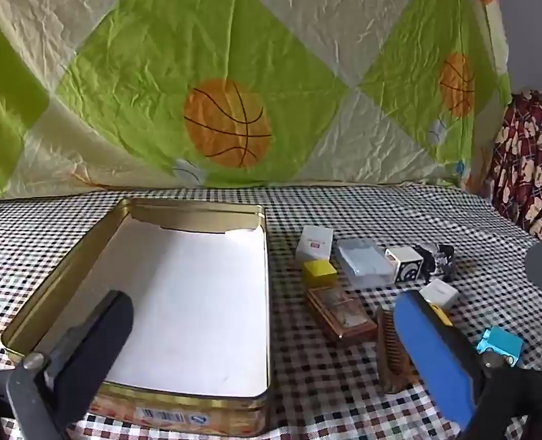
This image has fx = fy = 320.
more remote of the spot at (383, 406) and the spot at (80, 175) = spot at (80, 175)
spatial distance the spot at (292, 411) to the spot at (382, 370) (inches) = 3.1
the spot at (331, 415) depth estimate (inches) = 7.6
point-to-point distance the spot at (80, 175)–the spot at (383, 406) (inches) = 22.7
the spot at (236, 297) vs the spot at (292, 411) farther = spot at (236, 297)
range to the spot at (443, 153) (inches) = 26.4
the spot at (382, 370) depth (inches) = 8.8
